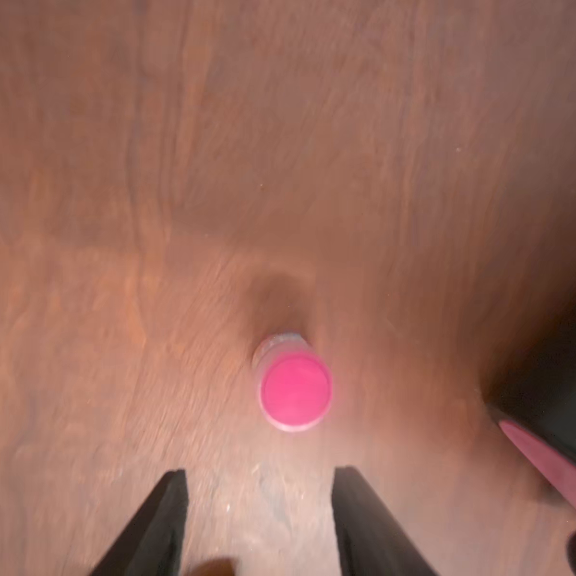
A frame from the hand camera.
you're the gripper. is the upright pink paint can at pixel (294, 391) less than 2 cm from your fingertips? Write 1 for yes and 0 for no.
0
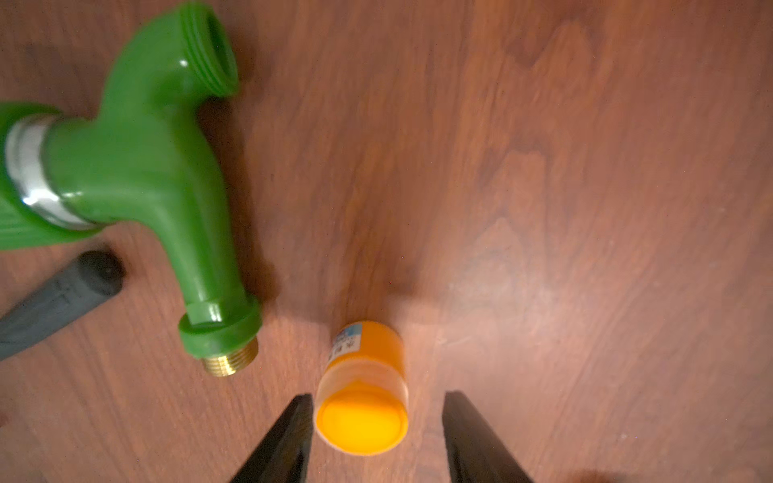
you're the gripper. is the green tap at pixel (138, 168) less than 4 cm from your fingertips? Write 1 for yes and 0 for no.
0
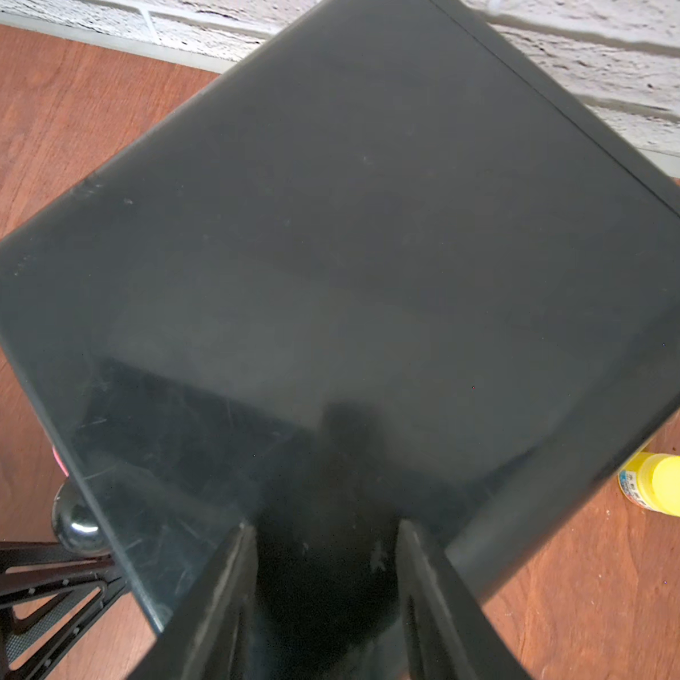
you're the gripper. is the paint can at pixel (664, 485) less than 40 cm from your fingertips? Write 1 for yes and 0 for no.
1
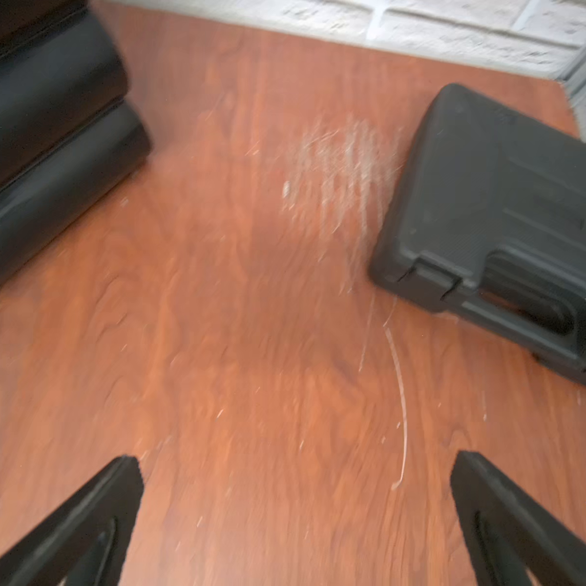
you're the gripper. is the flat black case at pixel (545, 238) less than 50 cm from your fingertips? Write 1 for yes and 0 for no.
1
